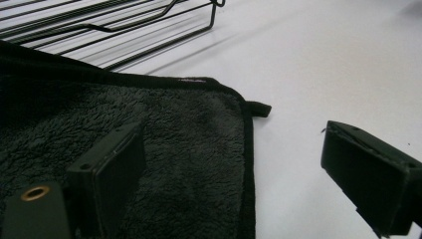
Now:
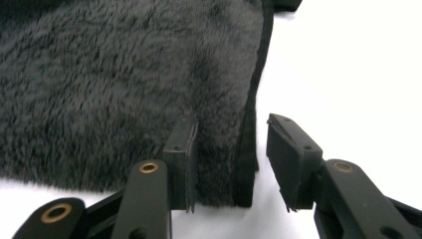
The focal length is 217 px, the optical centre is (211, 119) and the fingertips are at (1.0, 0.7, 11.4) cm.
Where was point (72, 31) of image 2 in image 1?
[68, 139]
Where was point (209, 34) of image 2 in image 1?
[199, 140]
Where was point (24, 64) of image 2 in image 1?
[13, 175]
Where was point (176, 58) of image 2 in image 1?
[168, 164]
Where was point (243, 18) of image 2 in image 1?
[227, 126]
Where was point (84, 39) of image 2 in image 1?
[79, 146]
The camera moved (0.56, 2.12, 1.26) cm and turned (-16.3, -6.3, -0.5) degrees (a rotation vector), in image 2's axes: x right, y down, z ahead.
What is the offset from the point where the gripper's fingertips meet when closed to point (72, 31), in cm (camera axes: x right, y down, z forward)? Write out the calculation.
In image 1: (68, 139)
Lens distortion: small
With the camera's turn undone = (68, 139) rotated by (16.3, 6.3, 0.5) degrees = (98, 76)
Parallax in y = 76 - 31 = 45 px
Pixels from centre = 76 - 119 = -43 px
Depth = (focal length × move down - pixels from centre × move ahead) / parallax = (217 × 2.12 - (-43) × 1.26) / 45 = (460.04 - (-54.18)) / 45 = 514.22 / 45 = 11.4 cm
Right of the camera = (x - centre x) × depth / focal length = (72 - 211) × 11.4 / 217 = -7.3 cm
Down from the camera = (y - centre y) × depth / focal length = (31 - 119) × 11.4 / 217 = -4.6 cm
From the fingertips = (right, down, depth) - fingertips = (-7.3, -4.6, 11.4) - (1.0, 0.7, 11.4) = (-8.3, -5.3, 0.0) cm
Would the fingertips close on that exact spot? no
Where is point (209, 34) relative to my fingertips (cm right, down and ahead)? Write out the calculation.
In image 1: (199, 140)
Lens distortion: small
With the camera's turn undone = (199, 140) rotated by (16.3, 6.3, 0.5) degrees = (223, 78)
Parallax in y = 78 - 34 = 44 px
Pixels from centre = 78 - 119 = -41 px
Depth = (focal length × move down - pixels from centre × move ahead) / parallax = (217 × 2.12 - (-41) × 1.26) / 44 = (460.04 - (-51.66)) / 44 = 511.7 / 44 = 11.6 cm
Right of the camera = (x - centre x) × depth / focal length = (209 - 211) × 11.6 / 217 = -0.1 cm
Down from the camera = (y - centre y) × depth / focal length = (34 - 119) × 11.6 / 217 = -4.5 cm
From the fingertips = (right, down, depth) - fingertips = (-0.1, -4.5, 11.6) - (1.0, 0.7, 11.4) = (-1.1, -5.2, 0.2) cm
Would the fingertips close on that exact spot? no
